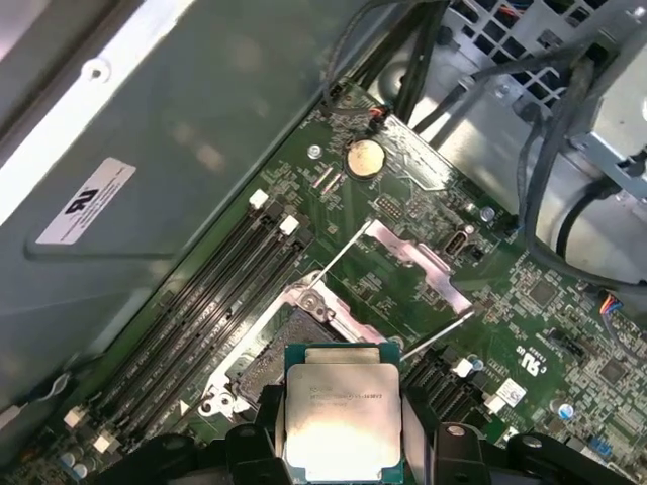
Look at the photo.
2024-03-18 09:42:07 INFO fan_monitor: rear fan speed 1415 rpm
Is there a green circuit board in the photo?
Yes, there is a green circuit board inside the metal case.

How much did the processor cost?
Can't tell from the photo.

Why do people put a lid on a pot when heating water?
A lid keeps the heat in, so the water boils sooner.

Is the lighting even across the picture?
No, there are bright glares and darker areas.

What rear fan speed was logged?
1415 rpm

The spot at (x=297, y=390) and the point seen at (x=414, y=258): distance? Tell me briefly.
Estimated: 10.3 centimetres.

